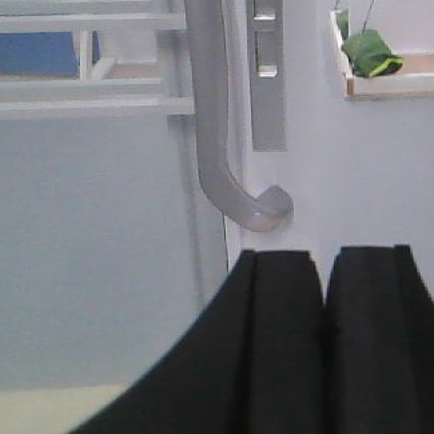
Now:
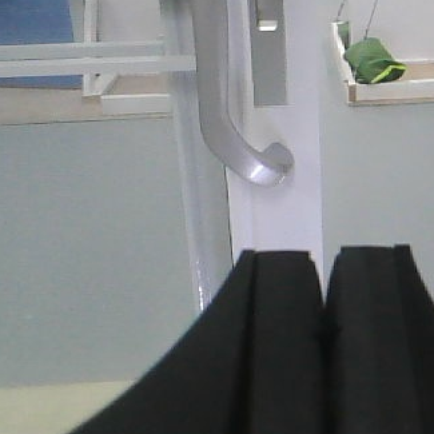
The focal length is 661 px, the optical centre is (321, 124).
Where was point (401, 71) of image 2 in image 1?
[399, 65]
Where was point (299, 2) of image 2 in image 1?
[300, 49]
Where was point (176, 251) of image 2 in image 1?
[173, 289]
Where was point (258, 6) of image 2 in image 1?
[258, 52]
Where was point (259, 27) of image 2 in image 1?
[259, 73]
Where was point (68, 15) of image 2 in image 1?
[64, 57]
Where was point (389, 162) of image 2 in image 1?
[385, 158]
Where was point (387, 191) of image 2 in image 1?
[384, 189]
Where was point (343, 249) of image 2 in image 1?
on the gripper
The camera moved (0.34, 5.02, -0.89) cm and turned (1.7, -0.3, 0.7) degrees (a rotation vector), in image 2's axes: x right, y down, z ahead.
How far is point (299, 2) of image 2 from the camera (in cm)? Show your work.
Same point in image 1: (300, 49)
Lens distortion: small
With the camera's turn undone = (300, 49) rotated by (-1.7, 0.3, -0.7) degrees = (303, 69)
Shift in y = 69 - 2 = 67 px
Pixels from centre = 69 - 124 = -55 px
Depth = (focal length * move down - pixels from centre * move ahead) / shift = (661 * 5.02 - (-55) * (-0.89)) / 67 = (3318.22 - 48.95) / 67 = 3269.27 / 67 = 48.8 cm
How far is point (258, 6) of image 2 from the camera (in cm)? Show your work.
Same point in image 1: (258, 52)
Lens distortion: small
With the camera's turn undone = (258, 52) rotated by (-1.7, 0.3, -0.7) degrees = (261, 73)
Shift in y = 73 - 6 = 67 px
Pixels from centre = 73 - 124 = -51 px
Depth = (focal length * move down - pixels from centre * move ahead) / shift = (661 * 5.02 - (-51) * (-0.89)) / 67 = (3318.22 - 45.39) / 67 = 3272.83 / 67 = 48.8 cm
